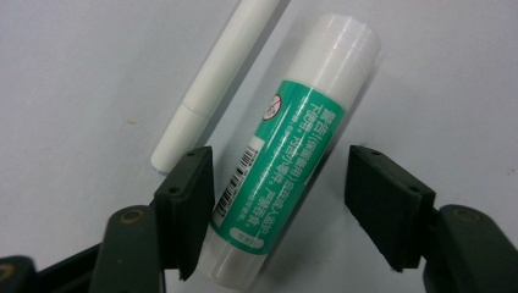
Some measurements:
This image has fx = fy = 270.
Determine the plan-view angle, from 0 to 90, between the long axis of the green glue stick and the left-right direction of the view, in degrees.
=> about 62 deg
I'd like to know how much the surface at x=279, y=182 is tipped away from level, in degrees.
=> about 11 deg
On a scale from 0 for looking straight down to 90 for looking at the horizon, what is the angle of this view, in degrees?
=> about 6 deg
